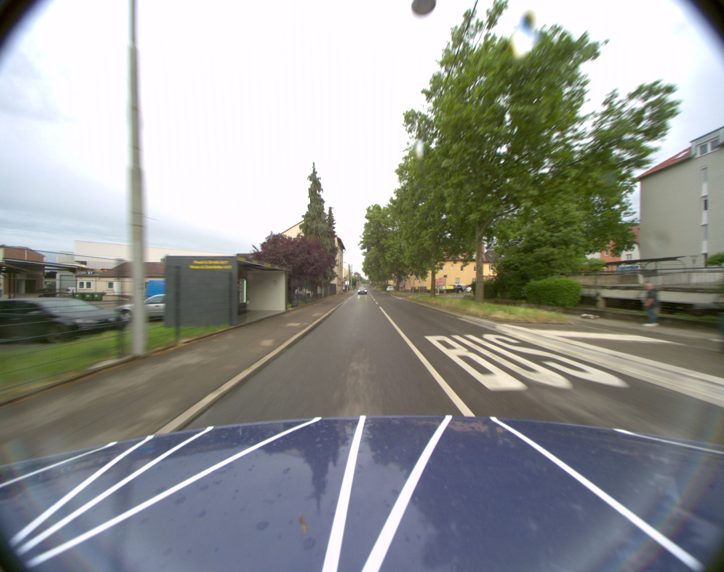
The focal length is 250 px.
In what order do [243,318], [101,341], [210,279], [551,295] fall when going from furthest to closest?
[551,295], [243,318], [210,279], [101,341]

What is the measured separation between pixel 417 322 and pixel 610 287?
38.6ft

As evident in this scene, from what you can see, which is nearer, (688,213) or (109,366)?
(109,366)

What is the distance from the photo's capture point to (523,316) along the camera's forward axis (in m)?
9.91

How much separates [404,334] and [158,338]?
7404 millimetres

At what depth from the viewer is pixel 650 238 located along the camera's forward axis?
92.4 ft

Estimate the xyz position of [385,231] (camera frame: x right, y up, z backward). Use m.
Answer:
(4.02, 10.39, -46.55)

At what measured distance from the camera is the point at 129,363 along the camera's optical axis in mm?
4835

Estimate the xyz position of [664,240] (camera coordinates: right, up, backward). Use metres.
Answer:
(31.75, 5.15, -26.82)

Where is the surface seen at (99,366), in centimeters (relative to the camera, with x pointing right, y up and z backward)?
(-490, -145, -472)

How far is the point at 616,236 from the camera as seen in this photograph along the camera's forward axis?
2814cm

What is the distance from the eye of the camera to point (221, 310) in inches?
344

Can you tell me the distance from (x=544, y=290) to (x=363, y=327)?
12.9 meters

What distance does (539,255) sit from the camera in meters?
18.2

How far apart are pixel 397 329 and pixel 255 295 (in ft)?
30.5

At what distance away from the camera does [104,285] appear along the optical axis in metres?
43.4

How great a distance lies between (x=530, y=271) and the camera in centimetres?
1873

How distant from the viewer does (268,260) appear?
18.9m

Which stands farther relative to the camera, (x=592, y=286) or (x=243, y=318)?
(x=592, y=286)

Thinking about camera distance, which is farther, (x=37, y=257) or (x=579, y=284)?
(x=37, y=257)

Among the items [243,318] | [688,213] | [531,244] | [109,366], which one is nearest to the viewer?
[109,366]

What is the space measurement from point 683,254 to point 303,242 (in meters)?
36.8

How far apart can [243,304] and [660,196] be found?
138 ft
